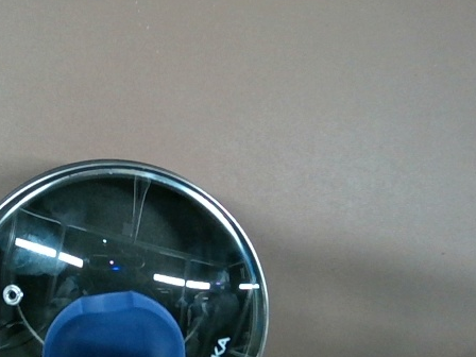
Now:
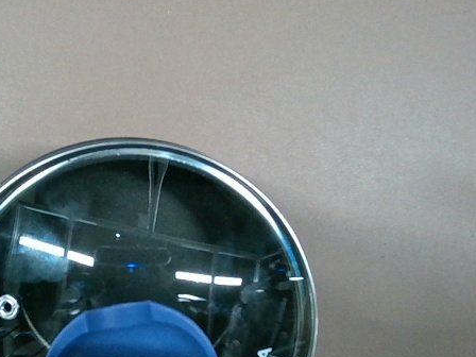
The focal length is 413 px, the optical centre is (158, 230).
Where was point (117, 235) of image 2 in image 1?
[104, 241]
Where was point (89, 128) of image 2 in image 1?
[84, 146]
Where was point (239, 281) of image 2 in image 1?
[208, 285]
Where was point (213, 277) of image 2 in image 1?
[185, 281]
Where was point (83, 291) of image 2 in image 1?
[77, 284]
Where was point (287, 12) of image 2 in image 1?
[258, 57]
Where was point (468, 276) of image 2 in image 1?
[403, 289]
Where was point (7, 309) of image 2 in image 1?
[12, 297]
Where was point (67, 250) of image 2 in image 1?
[59, 252]
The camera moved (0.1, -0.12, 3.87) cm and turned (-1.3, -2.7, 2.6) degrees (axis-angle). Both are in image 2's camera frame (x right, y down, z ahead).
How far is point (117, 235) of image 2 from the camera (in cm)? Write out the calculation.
In image 1: (104, 241)
Lens distortion: small
Corrected for the turn = (104, 241) rotated by (1.3, 2.7, -2.6) degrees = (124, 234)
Shift in x = 124 − 117 = 7 px, too small to triangulate
Estimated depth ≈ 20.8 cm
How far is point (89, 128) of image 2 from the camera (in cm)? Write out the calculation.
In image 1: (84, 146)
Lens distortion: small
Corrected for the turn = (84, 146) rotated by (1.3, 2.7, -2.6) degrees = (100, 140)
Shift in y = 140 − 128 = 12 px
Pixels from centre = 140 − 230 = -90 px
Depth = (focal length × move down − pixels from centre × move ahead) ÷ shift = (413 × (-0.12) − (-90) × 3.87) ÷ 12 = (-49.56 − (-348.3)) ÷ 12 = 298.74 ÷ 12 = 24.9 cm
